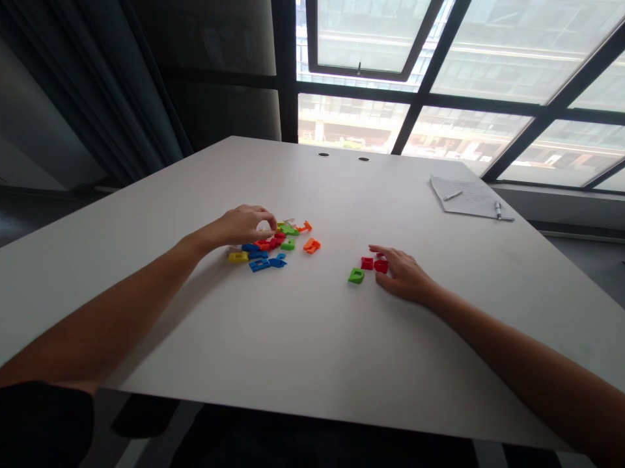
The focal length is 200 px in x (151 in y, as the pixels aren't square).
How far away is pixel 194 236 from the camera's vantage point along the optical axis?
31.8 cm

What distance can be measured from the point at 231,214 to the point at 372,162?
34.61 inches

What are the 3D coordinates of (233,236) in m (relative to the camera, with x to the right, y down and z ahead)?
(-0.128, 0.006, 0.343)

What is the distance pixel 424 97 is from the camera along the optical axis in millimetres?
1179

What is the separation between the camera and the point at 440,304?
0.313 m

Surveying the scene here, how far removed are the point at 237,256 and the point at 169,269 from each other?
133 millimetres

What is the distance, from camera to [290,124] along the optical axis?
1.458m

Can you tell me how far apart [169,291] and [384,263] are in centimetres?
38.2

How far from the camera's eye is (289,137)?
1525 millimetres

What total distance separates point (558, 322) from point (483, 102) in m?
1.627

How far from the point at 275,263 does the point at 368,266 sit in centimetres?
19.2

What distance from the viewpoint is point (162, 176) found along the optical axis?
0.702m

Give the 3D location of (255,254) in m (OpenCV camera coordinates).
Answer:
(-0.118, 0.057, 0.433)

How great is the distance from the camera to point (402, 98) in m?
1.194

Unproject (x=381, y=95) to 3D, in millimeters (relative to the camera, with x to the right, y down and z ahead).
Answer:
(404, -1068, 1153)

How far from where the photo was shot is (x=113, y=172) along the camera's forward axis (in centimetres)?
178.1

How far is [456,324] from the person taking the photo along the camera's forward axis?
30.2 centimetres
